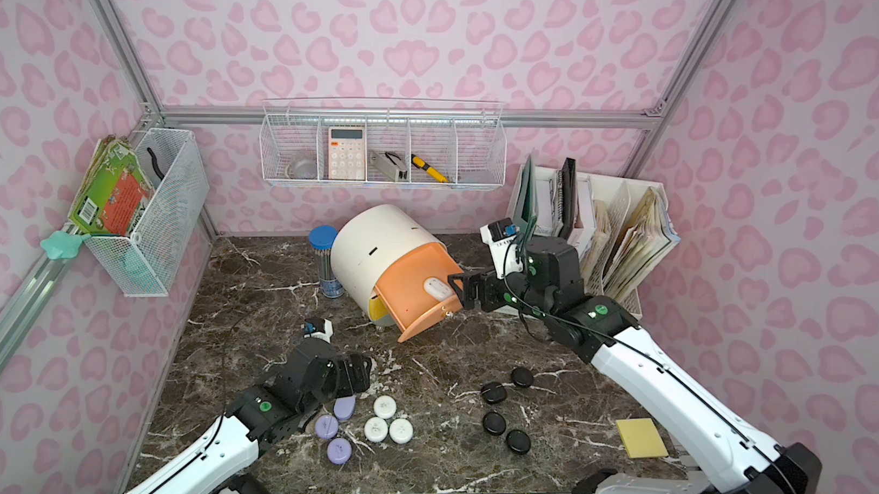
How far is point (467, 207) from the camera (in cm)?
121.0
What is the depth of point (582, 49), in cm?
87.8
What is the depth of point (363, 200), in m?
1.191
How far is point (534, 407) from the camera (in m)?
0.889
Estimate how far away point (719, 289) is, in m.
0.854
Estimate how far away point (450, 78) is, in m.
0.924
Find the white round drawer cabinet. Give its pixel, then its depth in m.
(367, 240), 0.931 m
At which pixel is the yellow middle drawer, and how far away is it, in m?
(377, 309), 0.881 m
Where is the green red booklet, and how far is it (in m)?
(115, 189), 0.746 m
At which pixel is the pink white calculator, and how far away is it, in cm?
(347, 158), 97.3 cm
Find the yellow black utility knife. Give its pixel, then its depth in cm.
(420, 163), 100.4 cm
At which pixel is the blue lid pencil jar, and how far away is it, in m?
(322, 237), 0.942 m
